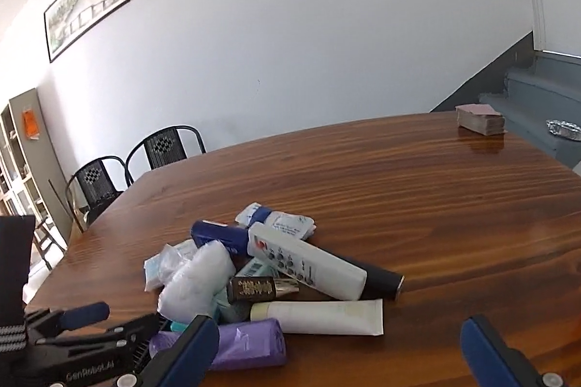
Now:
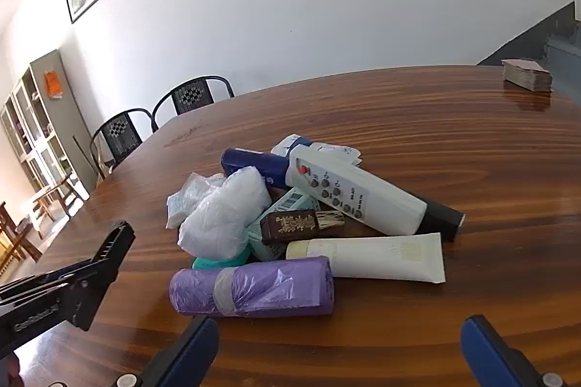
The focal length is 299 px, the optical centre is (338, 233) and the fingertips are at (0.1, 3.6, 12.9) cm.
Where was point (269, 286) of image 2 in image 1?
[231, 342]
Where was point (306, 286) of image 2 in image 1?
[259, 341]
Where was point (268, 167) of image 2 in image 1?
[232, 238]
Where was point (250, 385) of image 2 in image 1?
out of view
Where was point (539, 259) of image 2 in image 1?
[479, 308]
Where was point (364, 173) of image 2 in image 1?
[311, 248]
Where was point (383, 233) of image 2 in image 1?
[331, 297]
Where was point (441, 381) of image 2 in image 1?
out of view
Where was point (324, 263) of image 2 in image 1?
[273, 323]
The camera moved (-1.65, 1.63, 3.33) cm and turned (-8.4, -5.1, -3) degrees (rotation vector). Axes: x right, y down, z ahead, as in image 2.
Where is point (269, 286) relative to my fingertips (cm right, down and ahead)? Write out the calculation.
In image 1: (231, 342)
Lens distortion: too large to triangulate
Depth: about 15.9 cm
Right of the camera: about -3.8 cm
Down from the camera: about 3.0 cm
Offset = (right, down, depth) - fingertips = (-3.8, 3.0, 15.9) - (0.1, 3.6, 12.9) = (-3.9, -0.6, 3.0) cm
Between the fingers? no
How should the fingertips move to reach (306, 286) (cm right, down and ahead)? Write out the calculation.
In image 1: (259, 341)
Lens distortion: too large to triangulate
Depth: about 15.4 cm
Right of the camera = (x - centre x) * depth / focal length = (306 - 338) * 15.4 / 299 = -1.6 cm
Down from the camera = (y - centre y) * depth / focal length = (286 - 233) * 15.4 / 299 = 2.7 cm
Offset = (right, down, depth) - fingertips = (-1.6, 2.7, 15.4) - (0.1, 3.6, 12.9) = (-1.7, -0.9, 2.5) cm
Between the fingers? no
